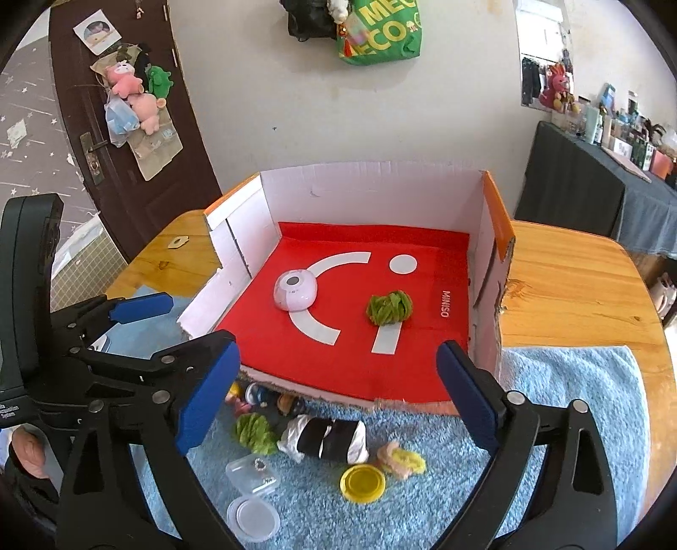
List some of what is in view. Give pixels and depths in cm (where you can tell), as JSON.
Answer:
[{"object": "black-and-white roll", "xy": [326, 438], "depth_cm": 15.5}, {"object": "blue towel", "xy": [612, 395]}, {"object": "clear container", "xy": [251, 476]}, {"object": "yellow lid", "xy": [363, 482], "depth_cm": 13.7}]

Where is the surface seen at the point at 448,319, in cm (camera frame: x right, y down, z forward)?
(10.6, 4.7, 22.9)

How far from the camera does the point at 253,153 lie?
135.3 cm

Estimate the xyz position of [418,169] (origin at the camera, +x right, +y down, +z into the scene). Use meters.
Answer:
(0.088, -0.107, 0.255)

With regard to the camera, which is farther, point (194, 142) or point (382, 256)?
point (194, 142)

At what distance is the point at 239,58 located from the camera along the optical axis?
3.074 ft

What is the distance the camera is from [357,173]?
0.28m

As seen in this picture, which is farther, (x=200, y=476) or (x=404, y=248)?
(x=404, y=248)

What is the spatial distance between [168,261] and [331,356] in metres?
0.38

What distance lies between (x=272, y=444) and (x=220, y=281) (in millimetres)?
188

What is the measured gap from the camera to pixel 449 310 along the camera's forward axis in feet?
0.78

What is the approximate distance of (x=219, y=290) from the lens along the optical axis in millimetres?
278

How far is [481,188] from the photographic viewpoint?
0.23 m

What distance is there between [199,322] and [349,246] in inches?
8.09

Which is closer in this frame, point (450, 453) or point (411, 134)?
point (450, 453)

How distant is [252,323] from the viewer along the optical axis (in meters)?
0.27

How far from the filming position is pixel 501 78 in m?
0.72

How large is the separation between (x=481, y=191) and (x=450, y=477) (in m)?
0.26
